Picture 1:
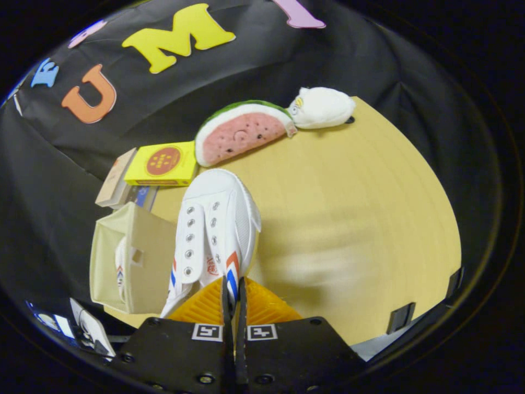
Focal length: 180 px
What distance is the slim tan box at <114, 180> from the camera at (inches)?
19.7 in from the camera.
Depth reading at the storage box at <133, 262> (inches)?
The depth is 9.5 in.
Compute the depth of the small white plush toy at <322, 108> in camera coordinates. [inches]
The camera is 15.0 in from the small white plush toy at <322, 108>.
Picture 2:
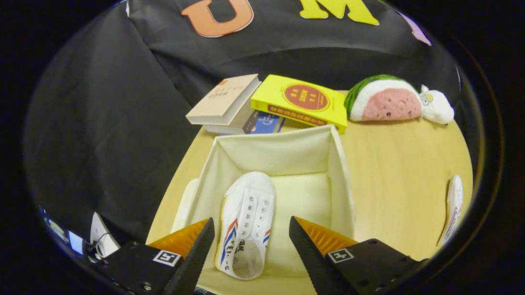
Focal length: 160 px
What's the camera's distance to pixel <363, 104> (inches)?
Close to 13.6 in.
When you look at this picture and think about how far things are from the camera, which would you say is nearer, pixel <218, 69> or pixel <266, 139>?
Should be pixel <266, 139>.
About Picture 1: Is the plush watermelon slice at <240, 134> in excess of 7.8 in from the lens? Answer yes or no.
Yes.
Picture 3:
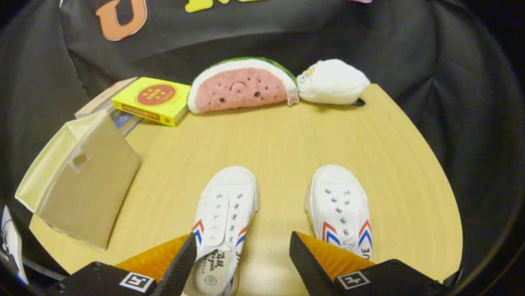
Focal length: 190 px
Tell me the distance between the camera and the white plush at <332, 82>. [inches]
Looks like 16.5 in.
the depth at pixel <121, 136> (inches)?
It's roughly 12.8 in from the lens.
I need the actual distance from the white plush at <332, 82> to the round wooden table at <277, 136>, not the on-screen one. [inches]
Straight line: 8.1 in.
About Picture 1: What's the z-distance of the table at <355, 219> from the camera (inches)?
Estimated at 12.4 in.
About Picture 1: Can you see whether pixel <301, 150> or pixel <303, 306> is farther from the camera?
The farther one is pixel <301, 150>.
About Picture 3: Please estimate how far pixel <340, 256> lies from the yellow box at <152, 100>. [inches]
Roughly 24.1 in.
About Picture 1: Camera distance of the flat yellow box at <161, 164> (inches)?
About 19.9 in.
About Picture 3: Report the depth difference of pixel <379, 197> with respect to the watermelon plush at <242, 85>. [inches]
Around -8.0 in, I think.
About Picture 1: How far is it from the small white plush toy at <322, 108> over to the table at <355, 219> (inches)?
That's roughly 12.5 in.
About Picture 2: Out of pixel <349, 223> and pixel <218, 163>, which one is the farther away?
Pixel <218, 163> is farther.
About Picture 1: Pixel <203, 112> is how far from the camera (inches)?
24.2 in, roughly.
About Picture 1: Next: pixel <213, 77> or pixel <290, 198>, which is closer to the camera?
Pixel <290, 198> is closer.
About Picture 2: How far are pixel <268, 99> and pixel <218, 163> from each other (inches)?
The distance is about 10.4 in.
